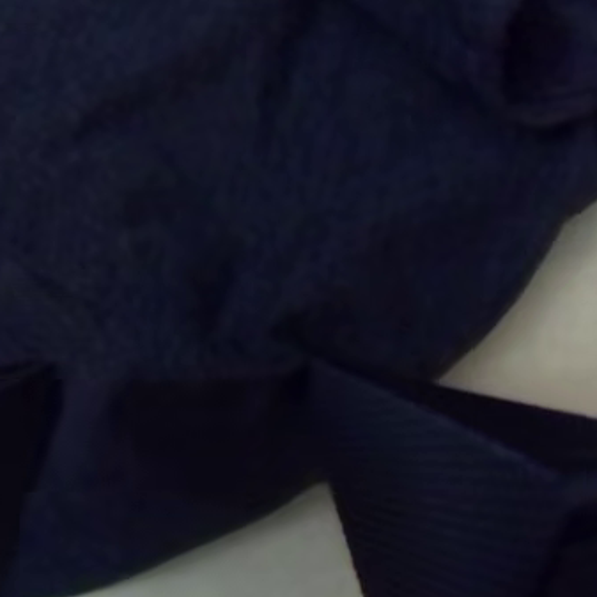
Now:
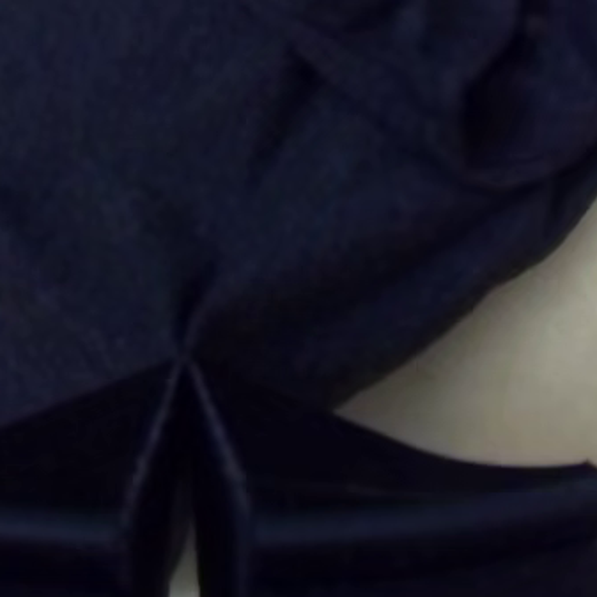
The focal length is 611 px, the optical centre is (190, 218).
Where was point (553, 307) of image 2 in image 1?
[585, 257]
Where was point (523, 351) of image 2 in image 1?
[552, 307]
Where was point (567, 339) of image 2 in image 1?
out of view
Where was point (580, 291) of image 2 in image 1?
out of view
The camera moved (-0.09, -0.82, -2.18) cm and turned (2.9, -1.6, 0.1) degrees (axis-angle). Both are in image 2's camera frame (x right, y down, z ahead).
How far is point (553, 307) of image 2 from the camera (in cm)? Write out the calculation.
In image 1: (585, 257)
Lens distortion: too large to triangulate
Estimated depth ≈ 13.4 cm
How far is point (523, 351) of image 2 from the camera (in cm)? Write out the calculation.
In image 1: (552, 307)
Lens distortion: too large to triangulate
Estimated depth ≈ 13.5 cm
